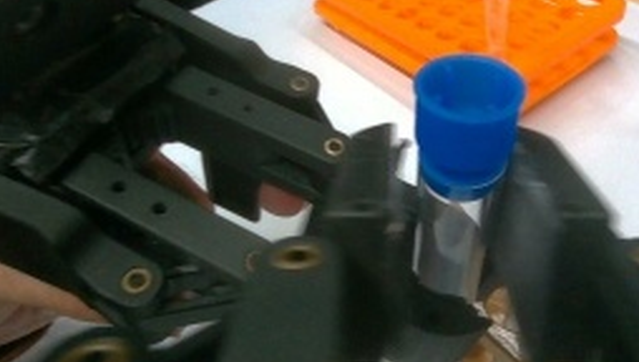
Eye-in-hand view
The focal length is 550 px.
1. Looking at this photo, is the point at 157,99 farther from the camera than the point at 620,164? Answer yes or no.
No.
2. Guess how far the point at 557,292 is from the lens.
That's 6.9 cm.
3. Find the depth of the point at 554,162.
Estimated at 7.8 cm.
4. Tell me how far it is between the point at 557,292 and the point at 612,131.
Roughly 29.7 cm in a straight line.
